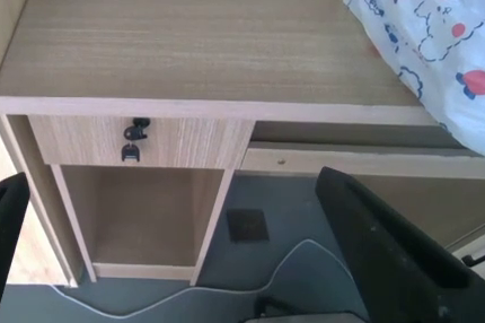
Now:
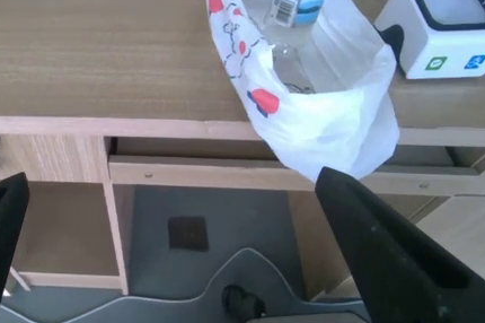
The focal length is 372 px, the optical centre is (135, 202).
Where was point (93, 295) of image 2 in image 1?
[161, 286]
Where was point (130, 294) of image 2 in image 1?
[197, 285]
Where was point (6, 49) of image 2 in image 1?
[151, 34]
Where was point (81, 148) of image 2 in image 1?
[228, 133]
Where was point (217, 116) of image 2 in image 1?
[382, 102]
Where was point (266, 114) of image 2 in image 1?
[473, 96]
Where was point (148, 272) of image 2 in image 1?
[214, 263]
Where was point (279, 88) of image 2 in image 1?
out of view
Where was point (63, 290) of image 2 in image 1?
[130, 282]
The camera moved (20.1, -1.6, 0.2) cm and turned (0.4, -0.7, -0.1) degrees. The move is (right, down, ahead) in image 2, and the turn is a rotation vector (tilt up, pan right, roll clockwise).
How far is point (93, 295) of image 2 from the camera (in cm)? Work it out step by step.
In image 1: (161, 286)
Lens distortion: small
Without the rotation = (161, 286) rotated by (-0.4, 0.7, 0.1) degrees = (165, 289)
Shift in x = 165 − 93 = 72 px
Pixels from centre = 165 − 135 = 30 px
Depth = (focal length × move right − pixels from centre × move ahead) / shift = (372 × 20.1 − 30 × 0.2) / 72 = (7477.2 − 6) / 72 = 7471.2 / 72 = 103.8 cm
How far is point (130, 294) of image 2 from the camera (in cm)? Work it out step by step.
In image 1: (197, 285)
Lens distortion: small
Without the rotation = (197, 285) rotated by (-0.4, 0.7, 0.1) degrees = (202, 288)
Shift in x = 202 − 130 = 72 px
Pixels from centre = 202 − 135 = 67 px
Depth = (focal length × move right − pixels from centre × move ahead) / shift = (372 × 20.1 − 67 × 0.2) / 72 = (7477.2 − 13.4) / 72 = 7463.8 / 72 = 103.7 cm
